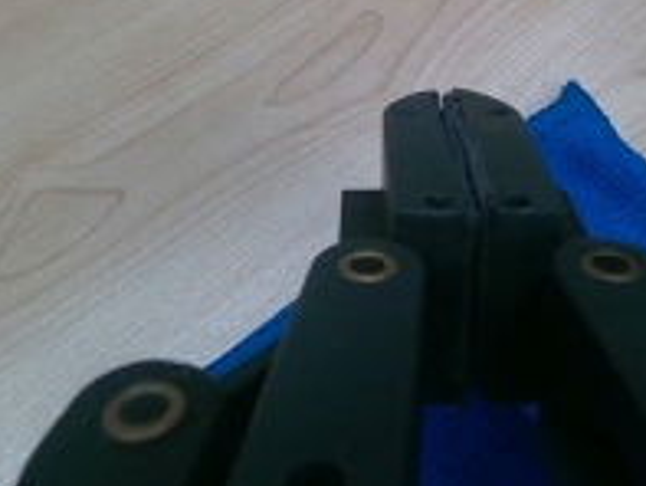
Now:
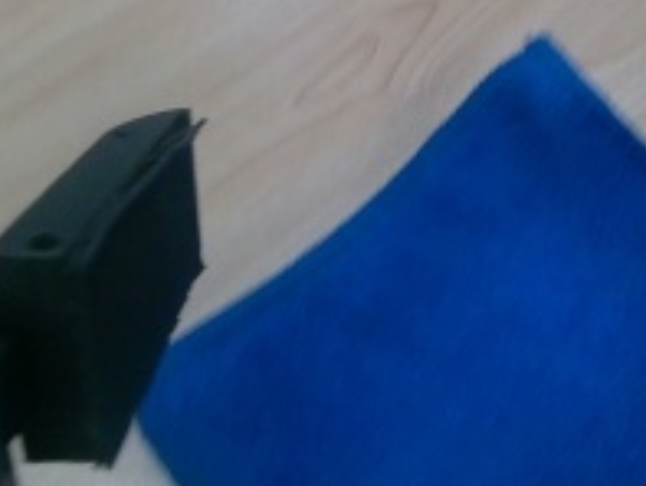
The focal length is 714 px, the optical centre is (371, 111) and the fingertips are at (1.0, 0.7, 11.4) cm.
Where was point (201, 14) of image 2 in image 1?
out of view
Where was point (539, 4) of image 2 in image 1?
out of view
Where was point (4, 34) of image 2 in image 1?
out of view
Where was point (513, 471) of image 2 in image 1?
out of view
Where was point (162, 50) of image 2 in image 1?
[108, 16]
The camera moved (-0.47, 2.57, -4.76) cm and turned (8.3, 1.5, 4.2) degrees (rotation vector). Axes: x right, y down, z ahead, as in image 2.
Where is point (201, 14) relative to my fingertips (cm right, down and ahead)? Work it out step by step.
In image 1: out of view, so can't triangulate
Estimated depth ~ 22.8 cm
Right of the camera = (x - centre x) * depth / focal length = (201 - 371) * 22.8 / 714 = -5.4 cm
Down from the camera = (y - centre y) * depth / focal length = (14 - 111) * 22.8 / 714 = -3.1 cm
Offset = (right, down, depth) - fingertips = (-5.4, -3.1, 22.8) - (1.0, 0.7, 11.4) = (-6.4, -3.8, 11.4) cm
Between the fingers? no
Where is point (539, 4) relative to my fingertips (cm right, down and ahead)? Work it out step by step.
In image 1: out of view, so can't triangulate
Estimated depth ~ 23.9 cm
Right of the camera = (x - centre x) * depth / focal length = (539 - 371) * 23.9 / 714 = 5.6 cm
Down from the camera = (y - centre y) * depth / focal length = (4 - 111) * 23.9 / 714 = -3.6 cm
Offset = (right, down, depth) - fingertips = (5.6, -3.6, 23.9) - (1.0, 0.7, 11.4) = (4.6, -4.3, 12.5) cm
Between the fingers? no
